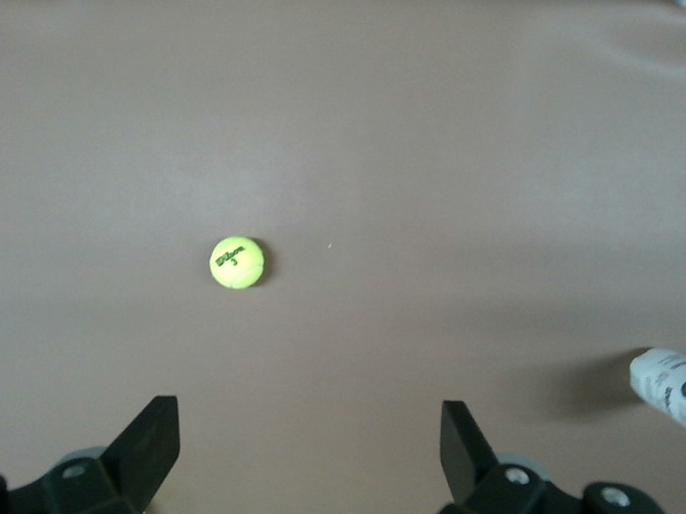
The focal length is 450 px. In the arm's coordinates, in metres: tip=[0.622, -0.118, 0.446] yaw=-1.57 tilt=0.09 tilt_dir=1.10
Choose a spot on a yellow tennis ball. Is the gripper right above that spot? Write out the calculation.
Yellow tennis ball: pixel (236, 260)
Spot straight below the gripper: (359, 286)
Error right in the picture ≈ -0.152 m
Error up in the picture ≈ 0.041 m
Picture right, in the arm's axes = (cos(yaw), sin(yaw)) = (cos(-1.57), sin(-1.57)) = (0.001, -1.000)
Picture up, in the arm's axes = (-sin(yaw), cos(yaw)) = (1.000, 0.001)
Move = error right * picture right + error up * picture up = -0.152 * (0.001, -1.000) + 0.041 * (1.000, 0.001) = (0.041, 0.152) m
New position = tip + move = (0.622, -0.118) + (0.041, 0.152) = (0.663, 0.034) m
Length of the move = sqrt(0.041^2 + 0.152^2) = 0.157 m
Lined up (within 0.02 m)? 0.157 >= 0.02, so no
